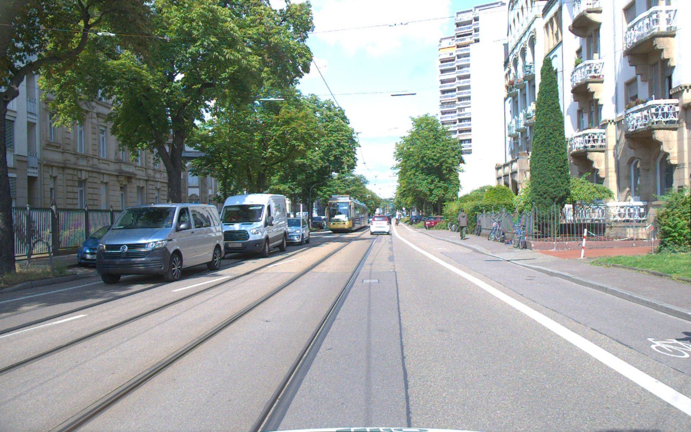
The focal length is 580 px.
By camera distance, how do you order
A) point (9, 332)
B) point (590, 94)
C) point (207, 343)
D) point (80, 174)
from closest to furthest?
point (207, 343) < point (9, 332) < point (590, 94) < point (80, 174)

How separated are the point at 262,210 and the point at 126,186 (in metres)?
26.3

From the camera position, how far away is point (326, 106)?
75603mm

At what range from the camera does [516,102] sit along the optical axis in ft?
170

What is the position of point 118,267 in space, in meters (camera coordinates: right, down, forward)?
(-5.60, 1.27, 14.01)

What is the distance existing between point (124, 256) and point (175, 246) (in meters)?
1.21

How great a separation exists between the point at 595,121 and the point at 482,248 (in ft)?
40.4

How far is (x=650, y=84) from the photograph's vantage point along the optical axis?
25.1 m

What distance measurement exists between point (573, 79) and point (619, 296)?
79.2 feet

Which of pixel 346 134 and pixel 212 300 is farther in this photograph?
pixel 346 134

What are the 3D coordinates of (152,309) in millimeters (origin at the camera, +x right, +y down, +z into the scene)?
(-3427, 1592, 10041)

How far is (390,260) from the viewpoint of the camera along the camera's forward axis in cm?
1949

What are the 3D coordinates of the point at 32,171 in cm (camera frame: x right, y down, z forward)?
(-1824, -222, 3330)

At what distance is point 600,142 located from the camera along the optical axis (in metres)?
30.4

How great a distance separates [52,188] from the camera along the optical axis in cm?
3528

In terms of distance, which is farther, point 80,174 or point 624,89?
point 80,174

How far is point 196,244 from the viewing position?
15775 mm

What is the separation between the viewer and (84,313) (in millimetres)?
9763

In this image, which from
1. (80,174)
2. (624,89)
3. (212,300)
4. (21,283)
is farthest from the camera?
(80,174)

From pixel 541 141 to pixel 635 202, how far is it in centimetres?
550

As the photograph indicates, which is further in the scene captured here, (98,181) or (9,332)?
(98,181)

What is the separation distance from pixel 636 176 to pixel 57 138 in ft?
109

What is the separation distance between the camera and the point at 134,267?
45.7 ft
